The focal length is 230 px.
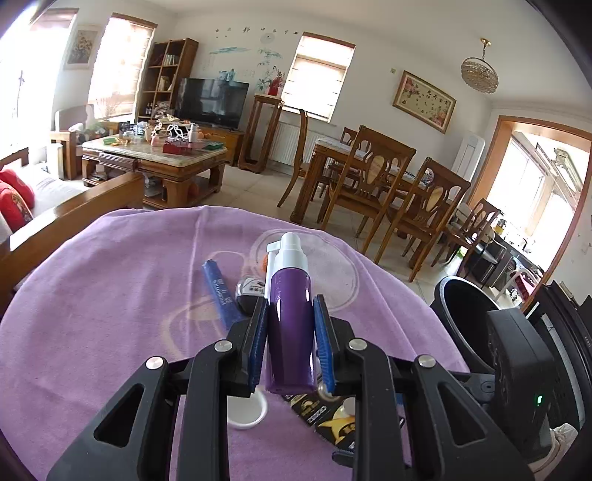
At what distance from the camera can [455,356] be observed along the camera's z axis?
24.0cm

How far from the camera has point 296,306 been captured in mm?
111

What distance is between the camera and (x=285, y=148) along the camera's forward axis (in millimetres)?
3317

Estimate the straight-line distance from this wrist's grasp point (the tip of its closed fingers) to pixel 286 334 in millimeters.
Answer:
31

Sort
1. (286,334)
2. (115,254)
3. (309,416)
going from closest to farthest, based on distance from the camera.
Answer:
(286,334)
(309,416)
(115,254)

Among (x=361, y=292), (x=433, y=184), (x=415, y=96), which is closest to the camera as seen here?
(x=361, y=292)

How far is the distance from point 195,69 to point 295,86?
72.40 inches

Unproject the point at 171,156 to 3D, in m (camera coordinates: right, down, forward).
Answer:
(-0.918, -0.704, 1.494)

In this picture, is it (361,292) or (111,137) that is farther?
(111,137)

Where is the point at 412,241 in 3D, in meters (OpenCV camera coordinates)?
(1.316, -0.072, 2.233)

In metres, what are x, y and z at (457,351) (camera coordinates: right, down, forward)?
(0.251, 0.155, 0.249)

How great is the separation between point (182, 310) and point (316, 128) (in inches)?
141.63

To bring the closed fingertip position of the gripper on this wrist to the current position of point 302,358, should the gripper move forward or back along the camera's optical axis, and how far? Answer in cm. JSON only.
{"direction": "back", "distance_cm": 3.7}

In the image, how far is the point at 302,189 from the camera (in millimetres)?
2056

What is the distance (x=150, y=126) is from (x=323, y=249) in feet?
7.842

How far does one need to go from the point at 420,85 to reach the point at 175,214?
3.960 m

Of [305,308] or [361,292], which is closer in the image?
[305,308]

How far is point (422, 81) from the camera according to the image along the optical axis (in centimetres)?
243.1

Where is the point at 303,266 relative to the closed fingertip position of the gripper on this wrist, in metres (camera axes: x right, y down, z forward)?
(0.008, -0.024, 0.004)

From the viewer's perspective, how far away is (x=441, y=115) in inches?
103.46

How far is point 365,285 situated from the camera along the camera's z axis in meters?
0.333

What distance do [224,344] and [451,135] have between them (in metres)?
4.224

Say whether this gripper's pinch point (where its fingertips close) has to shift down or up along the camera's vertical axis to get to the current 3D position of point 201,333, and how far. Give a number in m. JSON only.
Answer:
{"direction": "down", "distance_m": 0.050}

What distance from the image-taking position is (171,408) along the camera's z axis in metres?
0.058

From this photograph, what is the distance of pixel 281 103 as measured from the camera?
2.733m

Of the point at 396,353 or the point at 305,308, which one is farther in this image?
the point at 396,353

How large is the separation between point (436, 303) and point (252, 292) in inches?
13.40
